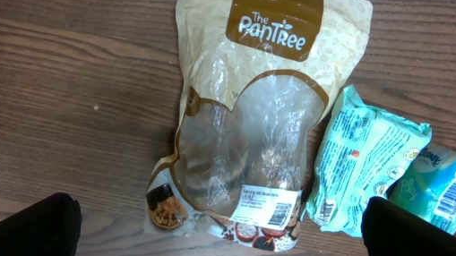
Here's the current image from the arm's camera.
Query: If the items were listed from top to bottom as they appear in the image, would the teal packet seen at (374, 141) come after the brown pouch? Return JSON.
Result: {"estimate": "yes"}
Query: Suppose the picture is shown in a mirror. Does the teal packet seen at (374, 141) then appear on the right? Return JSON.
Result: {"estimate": "no"}
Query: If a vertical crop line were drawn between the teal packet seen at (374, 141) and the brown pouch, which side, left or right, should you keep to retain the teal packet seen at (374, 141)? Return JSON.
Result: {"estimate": "right"}
